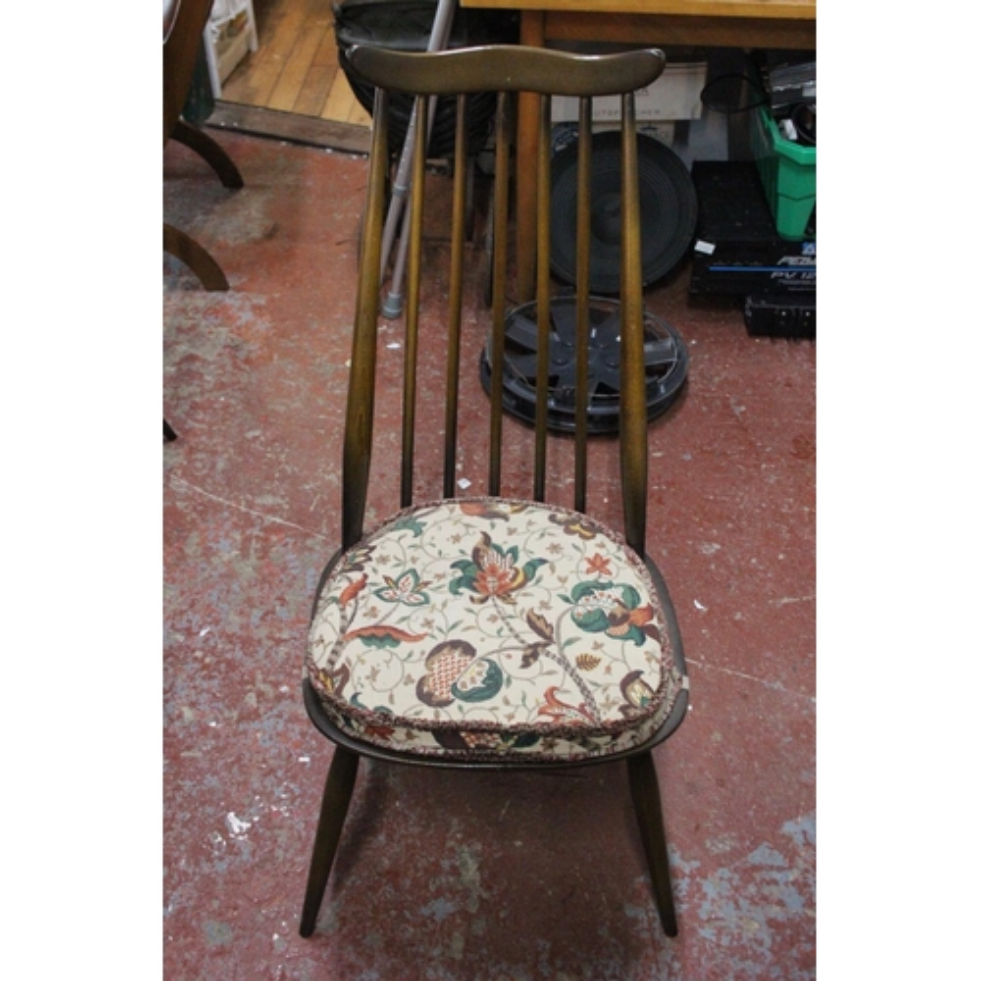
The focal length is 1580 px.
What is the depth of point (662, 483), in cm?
264.4
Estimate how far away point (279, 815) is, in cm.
214.7
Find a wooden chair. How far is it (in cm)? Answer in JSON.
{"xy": [497, 558], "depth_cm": 190.0}
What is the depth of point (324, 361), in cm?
291.6
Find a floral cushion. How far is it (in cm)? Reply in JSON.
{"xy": [491, 636], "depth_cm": 180.9}
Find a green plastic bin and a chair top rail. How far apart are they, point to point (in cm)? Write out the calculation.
Green plastic bin: pixel (785, 175), depth ≈ 283.3 cm
Chair top rail: pixel (505, 69), depth ≈ 184.4 cm
Difference in the image plane ≈ 51.6 cm
Depth difference = 283.3 - 184.4 = 98.9 cm
Straight-line distance = √(difference in the image plane² + depth difference²) = √(51.6² + 98.9²) = 111.6 cm
